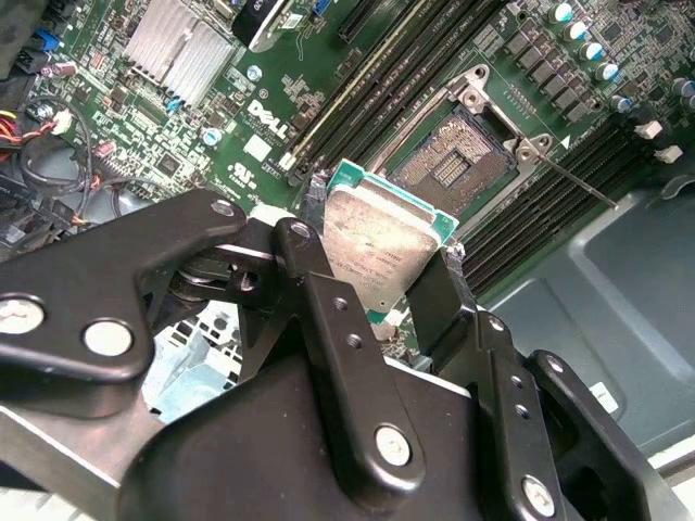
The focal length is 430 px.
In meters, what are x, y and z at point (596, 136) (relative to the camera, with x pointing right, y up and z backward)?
(0.145, 0.070, -0.246)

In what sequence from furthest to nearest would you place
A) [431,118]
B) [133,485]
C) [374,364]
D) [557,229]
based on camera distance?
[557,229]
[431,118]
[374,364]
[133,485]

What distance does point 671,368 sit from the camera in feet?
0.59

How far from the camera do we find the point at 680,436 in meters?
0.16

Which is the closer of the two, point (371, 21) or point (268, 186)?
point (371, 21)

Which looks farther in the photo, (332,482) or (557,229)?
(557,229)

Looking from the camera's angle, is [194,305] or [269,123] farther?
[269,123]

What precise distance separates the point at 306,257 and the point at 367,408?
0.150 ft

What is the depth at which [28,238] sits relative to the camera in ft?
0.73

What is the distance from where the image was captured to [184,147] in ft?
0.85

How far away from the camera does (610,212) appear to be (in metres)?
0.27

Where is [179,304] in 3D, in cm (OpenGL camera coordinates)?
(-4.2, -1.2, -10.9)

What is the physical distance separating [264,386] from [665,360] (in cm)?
19.2

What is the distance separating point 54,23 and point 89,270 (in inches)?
8.89

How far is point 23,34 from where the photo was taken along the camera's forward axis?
0.20 metres

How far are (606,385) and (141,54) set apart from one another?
287 millimetres

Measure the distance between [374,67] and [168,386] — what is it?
8.34 inches

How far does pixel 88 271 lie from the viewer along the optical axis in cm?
7.1

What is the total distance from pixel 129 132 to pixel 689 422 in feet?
1.02

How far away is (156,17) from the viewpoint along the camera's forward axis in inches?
8.61

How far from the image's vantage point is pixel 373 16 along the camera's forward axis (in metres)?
0.22

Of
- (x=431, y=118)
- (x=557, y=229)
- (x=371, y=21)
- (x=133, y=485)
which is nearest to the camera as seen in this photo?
(x=133, y=485)

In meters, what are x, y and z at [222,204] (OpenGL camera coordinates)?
(-0.031, 0.013, -0.107)
